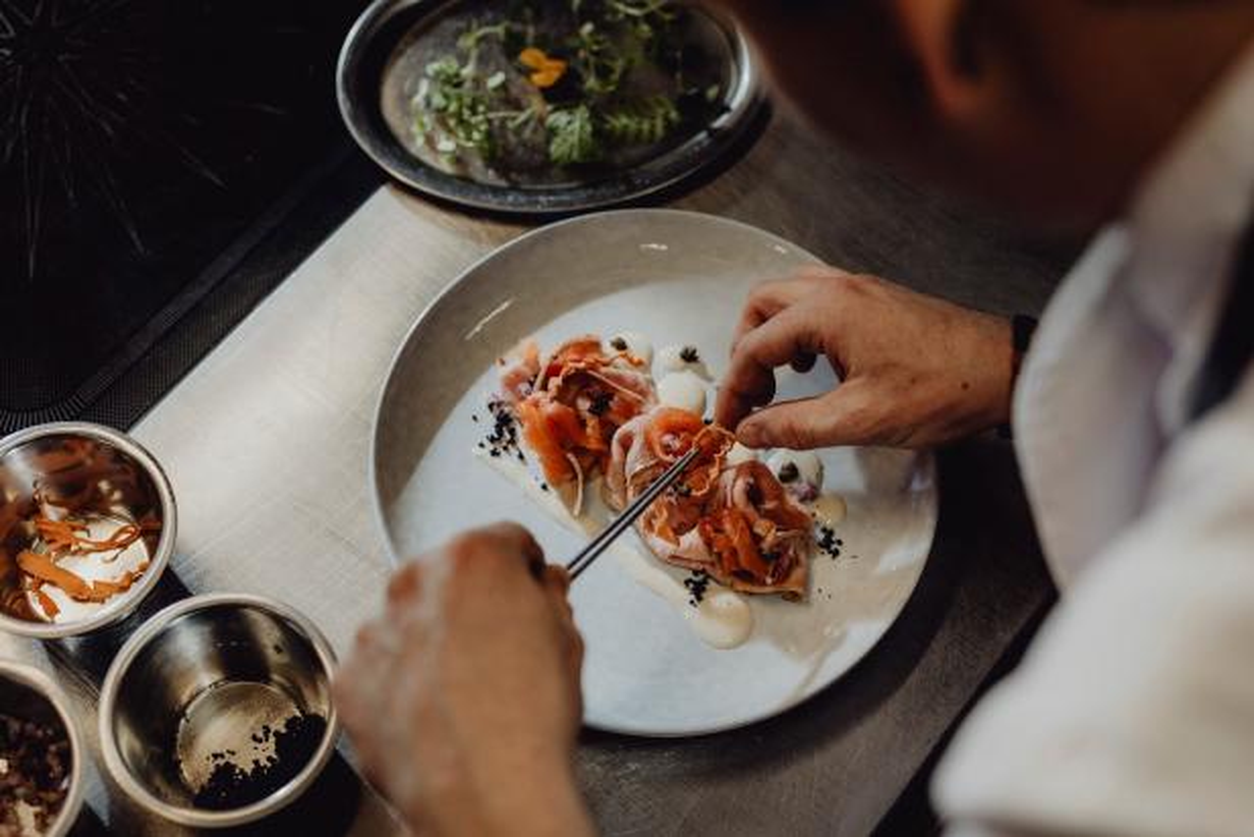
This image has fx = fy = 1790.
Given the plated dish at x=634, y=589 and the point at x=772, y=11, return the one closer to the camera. Pretty sure it's the point at x=772, y=11.
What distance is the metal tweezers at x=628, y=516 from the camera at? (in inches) Approximately 31.7 in.
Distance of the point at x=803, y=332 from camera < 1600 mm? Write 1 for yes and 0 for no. 1
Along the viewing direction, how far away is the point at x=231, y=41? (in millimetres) About 1111 mm from the camera.
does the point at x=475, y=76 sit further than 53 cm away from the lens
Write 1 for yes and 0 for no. 1
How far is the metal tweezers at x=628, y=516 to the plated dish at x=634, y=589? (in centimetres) Straight line: 4.5 cm.
